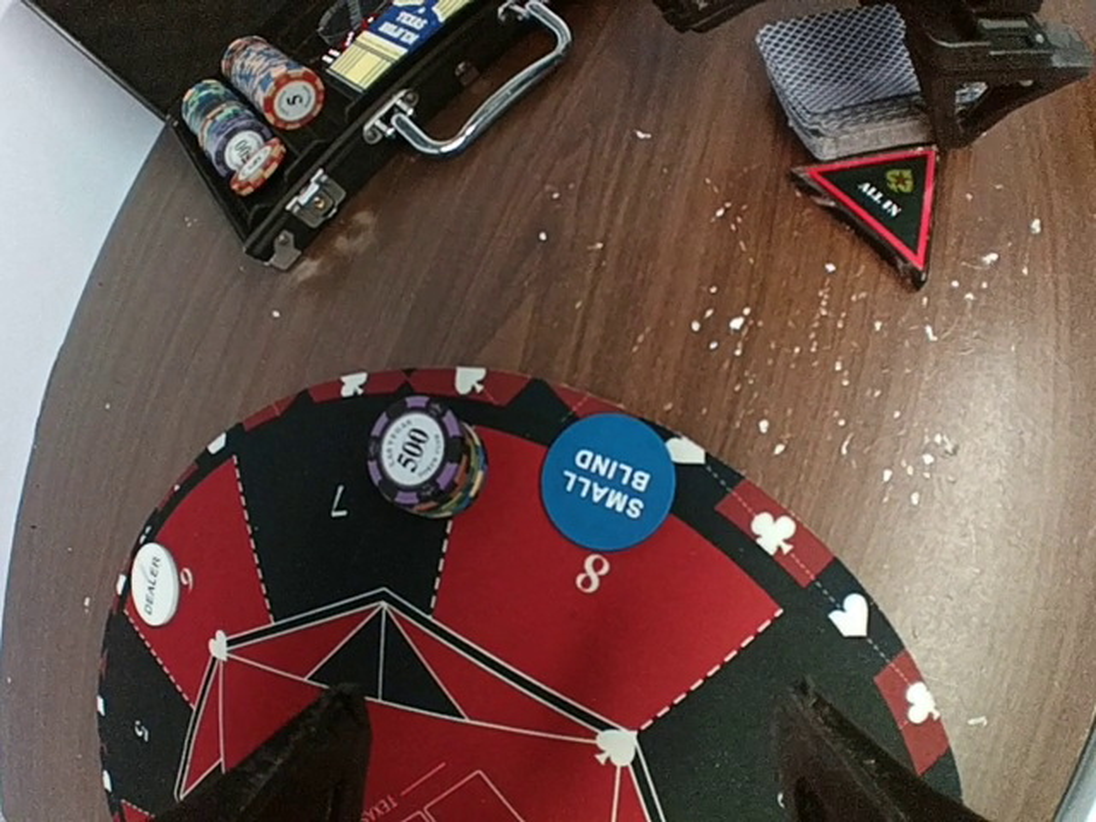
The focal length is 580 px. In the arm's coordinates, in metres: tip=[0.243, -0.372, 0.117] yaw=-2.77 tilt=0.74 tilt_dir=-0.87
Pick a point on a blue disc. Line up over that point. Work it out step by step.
Blue disc: pixel (607, 478)
Spot straight below the gripper: (658, 652)
Offset right in the picture ≈ -0.017 m
Offset up in the picture ≈ 0.062 m
Picture right, in the arm's axes = (cos(yaw), sin(yaw)) = (cos(-2.77), sin(-2.77)) = (-0.932, -0.363)
Picture up, in the arm's axes = (-sin(yaw), cos(yaw)) = (0.363, -0.932)
Move = offset right * picture right + offset up * picture up = -0.017 * (-0.932, -0.363) + 0.062 * (0.363, -0.932) = (0.038, -0.052) m
Target = tip + move = (0.243, -0.372) + (0.038, -0.052) = (0.281, -0.424) m
Distance to move = sqrt(0.038^2 + (-0.052)^2) = 0.064 m
Lined up before the move (within 0.02 m)? 0.064 >= 0.02, so no
